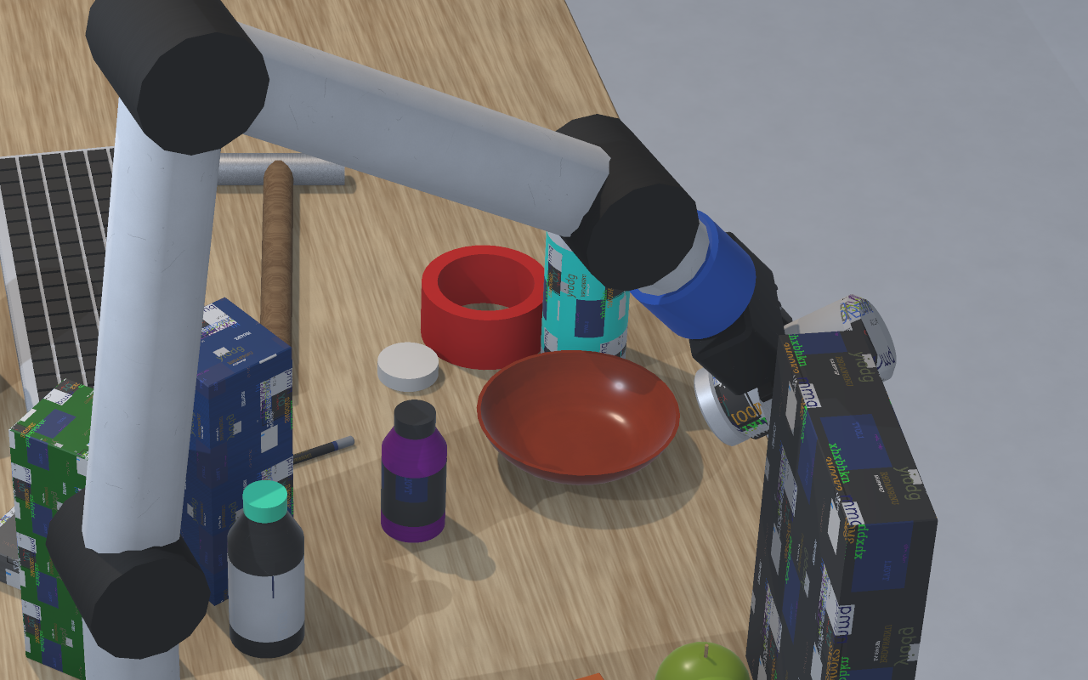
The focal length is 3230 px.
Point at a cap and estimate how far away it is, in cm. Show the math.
Position in the image: (408, 366)
Edges: (377, 367), (438, 367)
Span in pixels = 438 - 377 = 61 px
True span ~ 4.7 cm
Depth = focal length * true span / span in pixels = 3230 * 4.7 / 61 = 248.9 cm
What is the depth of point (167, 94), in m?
1.80
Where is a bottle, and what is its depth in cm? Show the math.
Position in the image: (266, 575)
Edges: (228, 569), (304, 568)
Span in pixels = sqrt((304 - 228)**2 + (569 - 568)**2) = 76 px
True span ~ 5.1 cm
Depth = focal length * true span / span in pixels = 3230 * 5.1 / 76 = 216.8 cm
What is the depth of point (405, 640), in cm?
226.0
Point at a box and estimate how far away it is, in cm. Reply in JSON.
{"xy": [837, 523], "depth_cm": 196.6}
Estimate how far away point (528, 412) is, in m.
2.46
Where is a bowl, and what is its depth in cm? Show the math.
Position in the image: (578, 416)
Edges: (478, 417), (679, 417)
Span in pixels = 679 - 478 = 201 px
True span ~ 15.1 cm
Depth = focal length * true span / span in pixels = 3230 * 15.1 / 201 = 242.7 cm
